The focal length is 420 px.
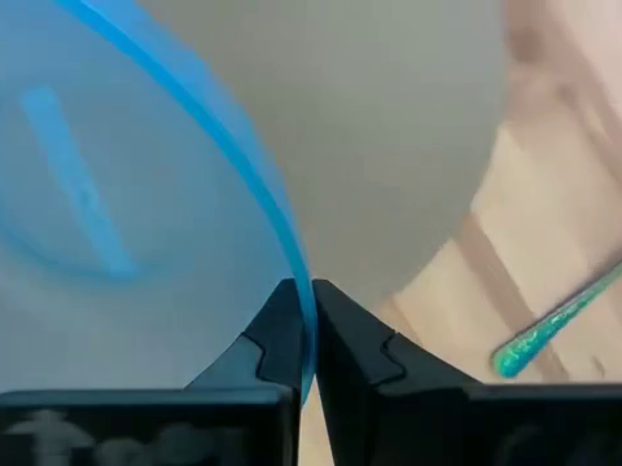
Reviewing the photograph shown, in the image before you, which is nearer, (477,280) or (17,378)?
(17,378)

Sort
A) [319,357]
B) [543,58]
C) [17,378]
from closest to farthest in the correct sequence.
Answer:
[319,357]
[17,378]
[543,58]

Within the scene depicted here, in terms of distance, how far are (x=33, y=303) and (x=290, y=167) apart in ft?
0.591

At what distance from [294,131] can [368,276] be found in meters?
0.112

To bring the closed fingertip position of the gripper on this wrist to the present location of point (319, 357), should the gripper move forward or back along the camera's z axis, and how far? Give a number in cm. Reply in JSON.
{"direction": "back", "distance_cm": 1.8}

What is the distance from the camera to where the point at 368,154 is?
0.288m

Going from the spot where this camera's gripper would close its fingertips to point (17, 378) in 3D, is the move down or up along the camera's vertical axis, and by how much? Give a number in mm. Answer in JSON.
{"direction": "down", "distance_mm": 42}

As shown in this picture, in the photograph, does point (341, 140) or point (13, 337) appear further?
point (341, 140)

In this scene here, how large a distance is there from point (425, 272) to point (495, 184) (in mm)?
72

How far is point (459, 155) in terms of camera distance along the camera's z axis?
282 millimetres

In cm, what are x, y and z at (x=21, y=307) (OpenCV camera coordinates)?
(-12.1, 3.1, 16.5)

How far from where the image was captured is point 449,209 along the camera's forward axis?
28.6 cm

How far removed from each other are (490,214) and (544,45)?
0.355 ft

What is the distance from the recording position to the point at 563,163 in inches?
10.99

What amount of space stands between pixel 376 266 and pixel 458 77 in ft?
0.436

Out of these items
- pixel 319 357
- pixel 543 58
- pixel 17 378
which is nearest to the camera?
pixel 319 357

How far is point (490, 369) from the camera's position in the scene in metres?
0.298

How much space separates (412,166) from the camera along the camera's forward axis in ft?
0.936

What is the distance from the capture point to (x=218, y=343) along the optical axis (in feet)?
0.535

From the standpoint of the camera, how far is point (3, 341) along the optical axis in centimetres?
16.2

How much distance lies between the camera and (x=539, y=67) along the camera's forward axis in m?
0.274

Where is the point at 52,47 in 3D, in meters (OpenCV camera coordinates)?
(-0.078, -0.057, 0.120)

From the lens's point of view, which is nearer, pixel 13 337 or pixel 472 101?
pixel 13 337

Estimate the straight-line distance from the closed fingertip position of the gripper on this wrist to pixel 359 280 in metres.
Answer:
0.190

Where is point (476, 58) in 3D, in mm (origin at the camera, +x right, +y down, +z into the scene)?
(104, -110, 274)

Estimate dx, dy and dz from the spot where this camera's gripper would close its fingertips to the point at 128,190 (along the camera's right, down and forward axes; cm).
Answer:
(-6.9, -3.3, 4.3)

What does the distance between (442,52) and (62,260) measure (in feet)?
0.823
